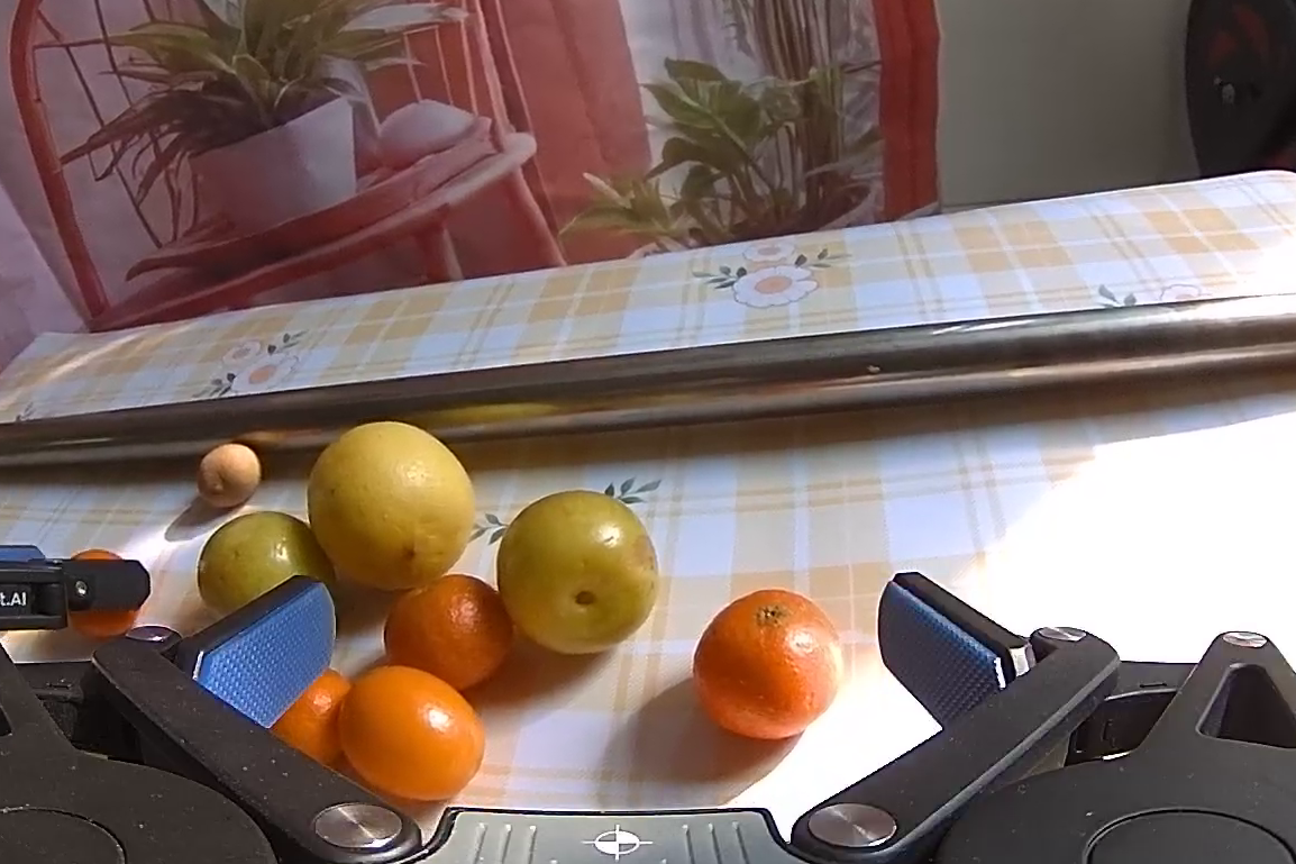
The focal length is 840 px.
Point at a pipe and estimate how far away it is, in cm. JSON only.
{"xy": [1153, 340], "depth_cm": 25.1}
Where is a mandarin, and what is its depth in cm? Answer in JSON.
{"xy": [767, 665], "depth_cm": 19.0}
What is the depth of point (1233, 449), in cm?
22.7
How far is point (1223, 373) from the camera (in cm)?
24.8
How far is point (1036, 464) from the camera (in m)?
0.251
